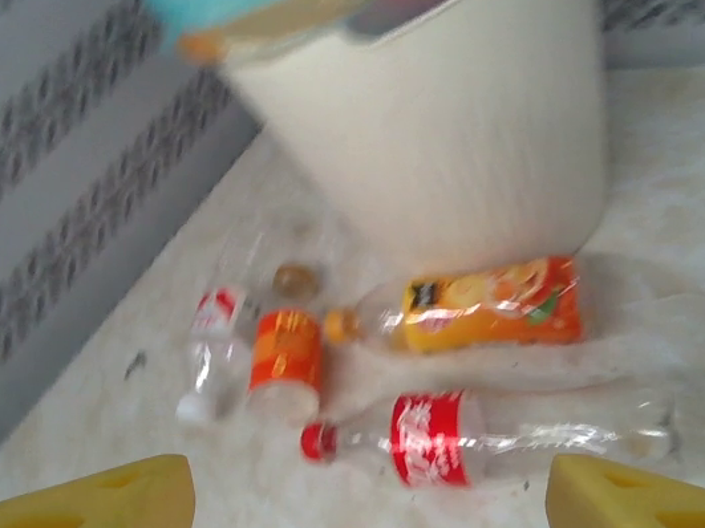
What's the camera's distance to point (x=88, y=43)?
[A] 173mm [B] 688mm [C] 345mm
[B]
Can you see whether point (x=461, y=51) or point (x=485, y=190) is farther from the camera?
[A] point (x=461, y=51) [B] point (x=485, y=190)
[B]
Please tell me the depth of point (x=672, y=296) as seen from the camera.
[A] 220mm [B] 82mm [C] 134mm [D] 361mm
[D]
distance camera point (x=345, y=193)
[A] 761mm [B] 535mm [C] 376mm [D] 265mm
[C]
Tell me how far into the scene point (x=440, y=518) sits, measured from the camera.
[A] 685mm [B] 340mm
[B]
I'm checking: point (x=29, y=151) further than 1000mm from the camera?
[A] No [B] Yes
[A]
